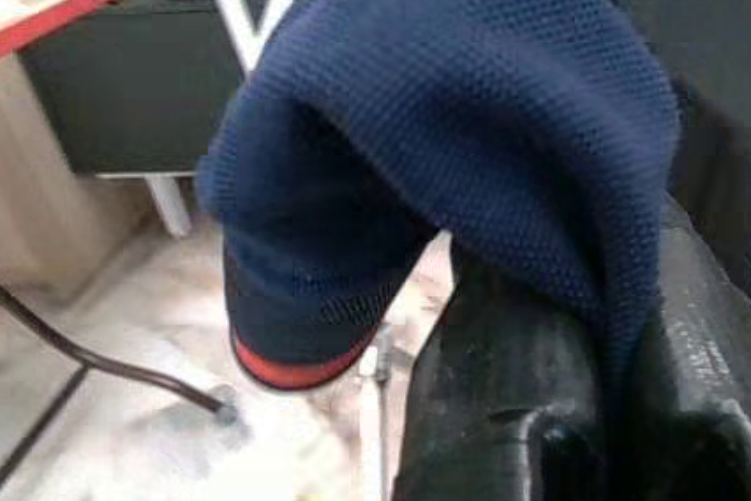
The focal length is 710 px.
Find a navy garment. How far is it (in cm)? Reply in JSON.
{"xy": [464, 90], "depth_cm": 6.0}
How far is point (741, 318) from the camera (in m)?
0.06
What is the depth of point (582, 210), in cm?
6.2
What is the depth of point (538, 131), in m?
0.06
